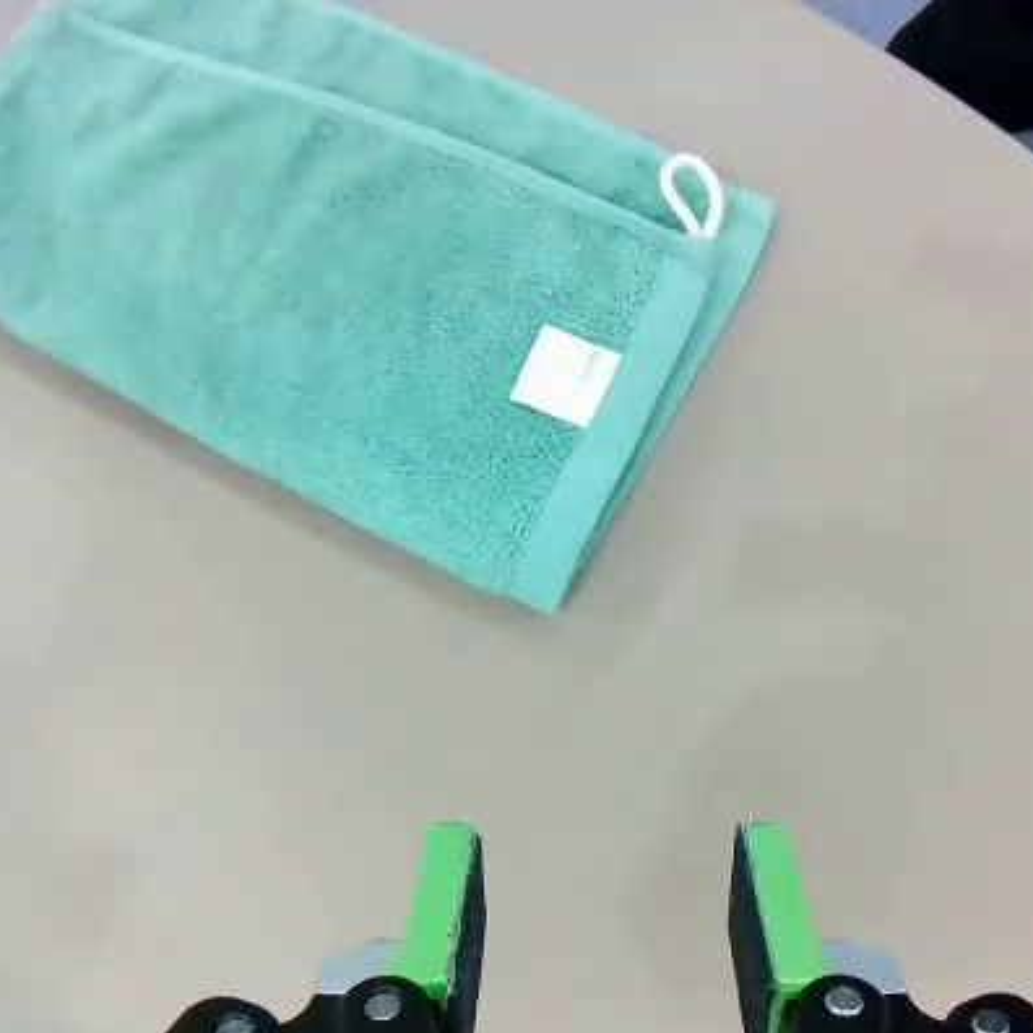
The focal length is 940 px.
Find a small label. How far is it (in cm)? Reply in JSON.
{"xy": [571, 378], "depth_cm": 34.3}
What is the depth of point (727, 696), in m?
0.354
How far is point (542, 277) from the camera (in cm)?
34.0
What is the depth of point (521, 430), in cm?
34.4
